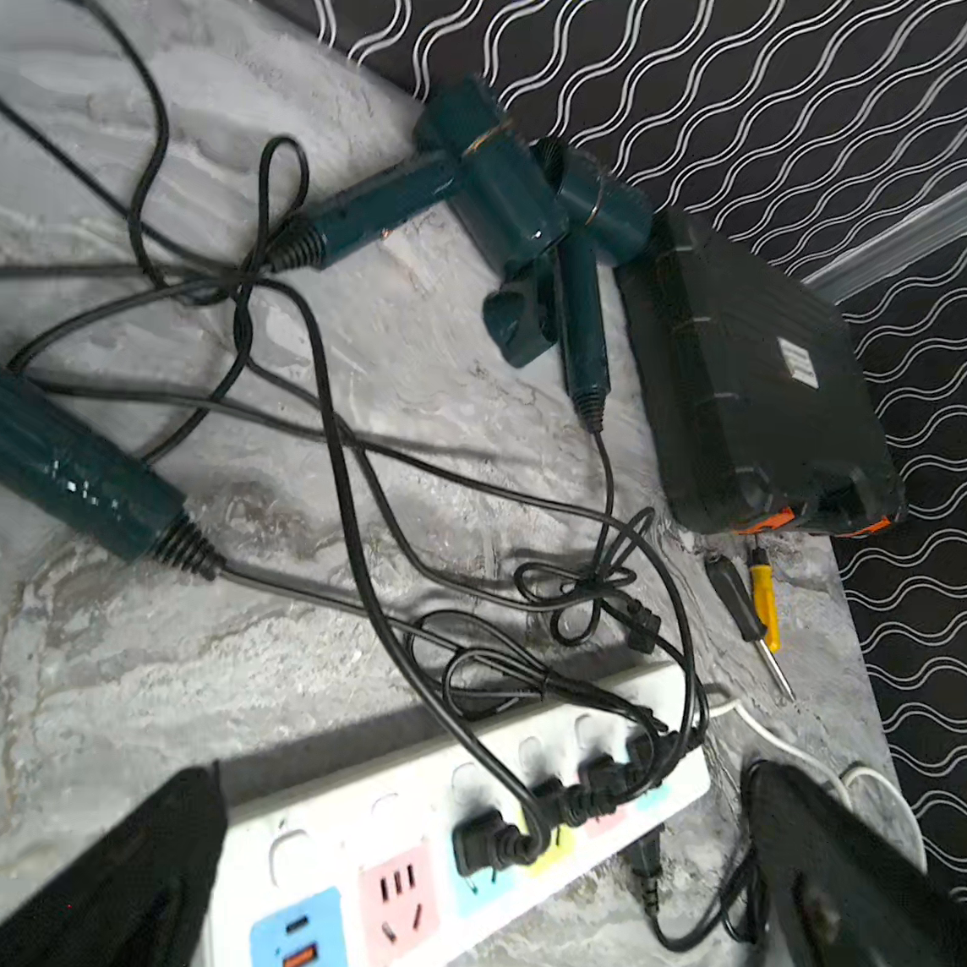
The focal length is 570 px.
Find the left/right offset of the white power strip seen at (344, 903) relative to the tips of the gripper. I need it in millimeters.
Left by 57 millimeters
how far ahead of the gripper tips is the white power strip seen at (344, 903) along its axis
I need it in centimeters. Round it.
~6 centimeters
